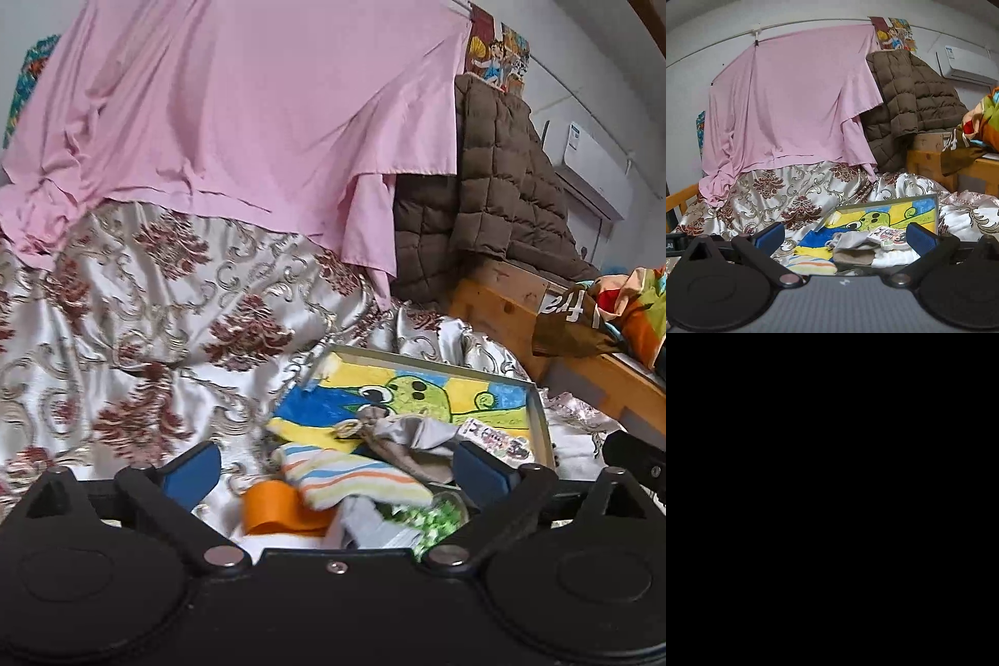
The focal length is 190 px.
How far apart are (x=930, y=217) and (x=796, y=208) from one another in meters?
0.482

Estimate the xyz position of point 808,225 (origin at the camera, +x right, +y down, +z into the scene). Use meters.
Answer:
(-0.092, 0.219, 0.678)

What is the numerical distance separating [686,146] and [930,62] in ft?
7.158

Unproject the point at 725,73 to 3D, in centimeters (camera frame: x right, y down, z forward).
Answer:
(-82.7, -71.8, 117.0)

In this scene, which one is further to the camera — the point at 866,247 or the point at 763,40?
the point at 763,40

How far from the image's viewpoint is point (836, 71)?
121.7 cm

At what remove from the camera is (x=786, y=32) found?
3.936ft

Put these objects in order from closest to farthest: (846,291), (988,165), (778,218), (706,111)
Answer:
(846,291) → (988,165) → (778,218) → (706,111)

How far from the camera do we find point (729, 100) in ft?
3.850

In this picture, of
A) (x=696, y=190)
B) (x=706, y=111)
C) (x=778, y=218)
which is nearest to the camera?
(x=778, y=218)

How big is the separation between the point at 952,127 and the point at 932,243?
0.858 meters

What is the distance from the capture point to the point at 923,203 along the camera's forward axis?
494 mm

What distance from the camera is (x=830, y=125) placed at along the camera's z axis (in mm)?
1232

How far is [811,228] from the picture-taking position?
65.5 cm

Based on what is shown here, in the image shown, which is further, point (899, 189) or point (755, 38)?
point (755, 38)

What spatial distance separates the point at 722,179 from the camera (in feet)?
3.197

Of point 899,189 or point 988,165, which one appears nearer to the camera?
point 988,165

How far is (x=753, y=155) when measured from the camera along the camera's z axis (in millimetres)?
1172

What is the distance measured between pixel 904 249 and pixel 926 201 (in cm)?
21.9

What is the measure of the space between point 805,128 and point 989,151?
103.5 centimetres

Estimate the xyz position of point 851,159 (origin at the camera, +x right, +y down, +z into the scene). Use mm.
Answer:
(94, -36, 957)

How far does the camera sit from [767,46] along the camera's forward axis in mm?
1178

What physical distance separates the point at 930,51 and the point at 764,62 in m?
1.409
